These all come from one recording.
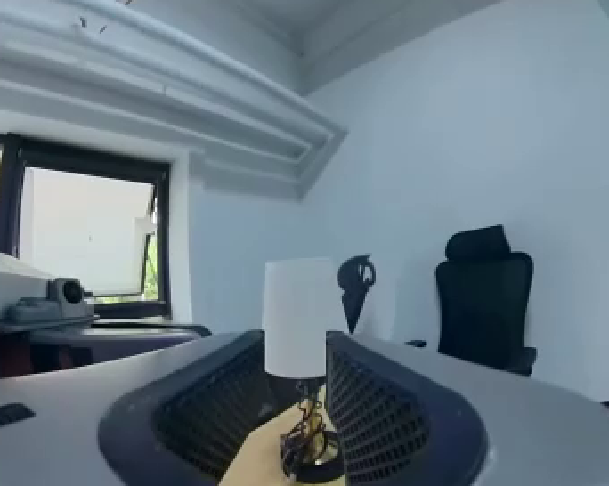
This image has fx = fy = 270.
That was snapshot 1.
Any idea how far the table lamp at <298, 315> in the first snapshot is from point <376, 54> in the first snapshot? approximately 2.03m
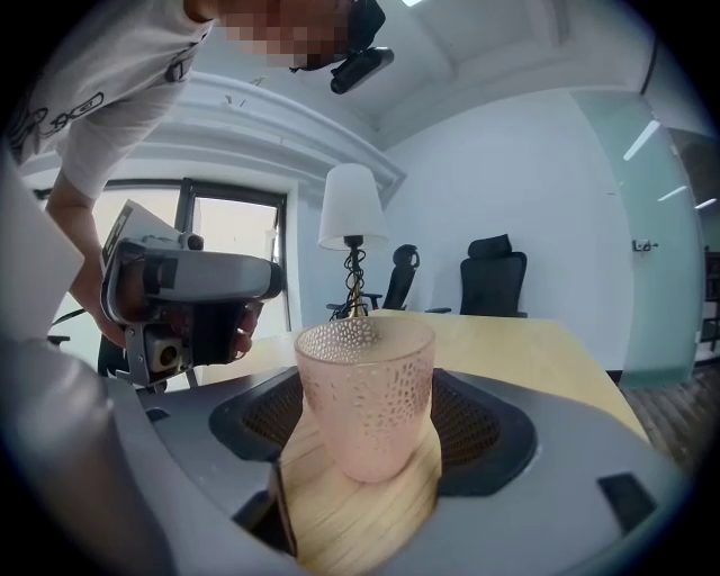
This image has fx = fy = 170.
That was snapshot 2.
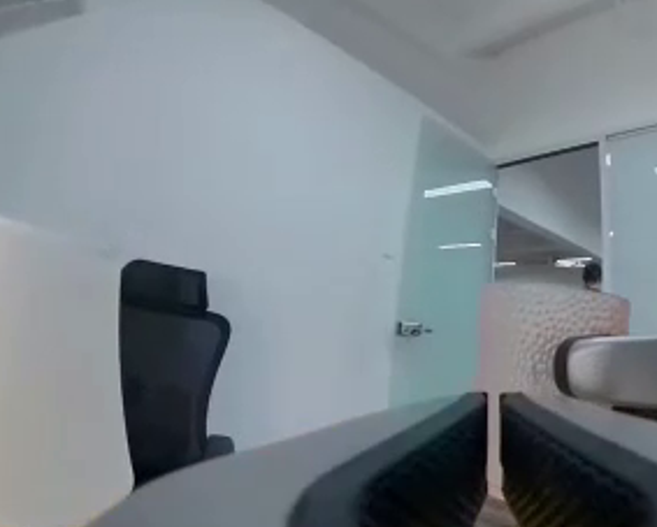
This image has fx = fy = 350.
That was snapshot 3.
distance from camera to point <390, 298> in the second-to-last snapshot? approximately 1.13m
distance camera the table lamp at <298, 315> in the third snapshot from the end approximately 0.40m
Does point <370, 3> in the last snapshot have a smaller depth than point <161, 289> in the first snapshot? nope
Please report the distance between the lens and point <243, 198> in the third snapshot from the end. approximately 1.71m
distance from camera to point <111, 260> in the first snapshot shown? approximately 1.48m
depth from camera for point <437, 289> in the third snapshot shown approximately 2.11m
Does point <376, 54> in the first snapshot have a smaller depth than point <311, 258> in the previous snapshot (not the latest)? nope
